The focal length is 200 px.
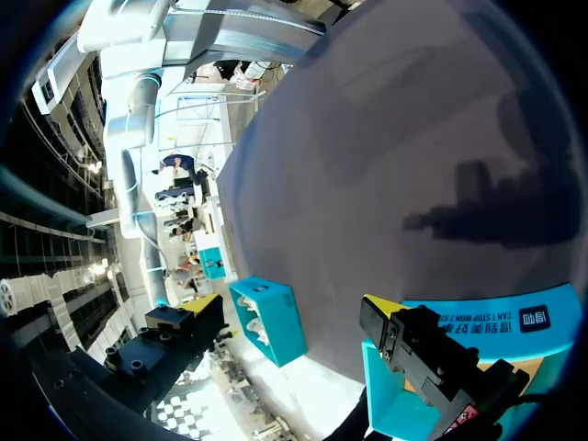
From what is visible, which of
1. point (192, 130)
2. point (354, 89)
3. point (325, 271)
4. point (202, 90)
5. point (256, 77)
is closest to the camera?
point (354, 89)

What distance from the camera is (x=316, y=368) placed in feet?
7.146

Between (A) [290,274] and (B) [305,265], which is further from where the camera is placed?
(A) [290,274]

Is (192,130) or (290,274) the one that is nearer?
(290,274)

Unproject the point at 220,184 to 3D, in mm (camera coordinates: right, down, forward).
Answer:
(-446, -254, 1140)

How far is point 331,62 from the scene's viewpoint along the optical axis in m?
0.328

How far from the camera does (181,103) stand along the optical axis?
101.37 inches

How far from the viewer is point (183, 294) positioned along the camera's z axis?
6.511 metres

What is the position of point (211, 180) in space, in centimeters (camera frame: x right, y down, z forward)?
(-162.8, -89.5, 362.5)

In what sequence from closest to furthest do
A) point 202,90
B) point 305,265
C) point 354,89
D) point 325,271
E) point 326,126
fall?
point 354,89 < point 326,126 < point 325,271 < point 305,265 < point 202,90

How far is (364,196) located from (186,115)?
3831mm

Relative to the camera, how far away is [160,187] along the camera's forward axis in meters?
4.255

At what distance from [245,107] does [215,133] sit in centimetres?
108.4

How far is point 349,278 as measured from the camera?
0.426 meters

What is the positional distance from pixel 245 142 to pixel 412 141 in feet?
2.201

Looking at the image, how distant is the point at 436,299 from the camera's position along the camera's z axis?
0.829 ft

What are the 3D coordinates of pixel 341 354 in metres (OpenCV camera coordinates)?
(0.150, 0.397, 0.487)

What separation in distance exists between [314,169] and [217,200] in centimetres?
145.1

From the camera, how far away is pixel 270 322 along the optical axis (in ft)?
1.917

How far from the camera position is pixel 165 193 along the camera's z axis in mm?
3583

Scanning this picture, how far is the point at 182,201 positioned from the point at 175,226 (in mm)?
1595

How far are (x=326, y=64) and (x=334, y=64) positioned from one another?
0.028 meters

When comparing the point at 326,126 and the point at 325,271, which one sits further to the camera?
the point at 325,271
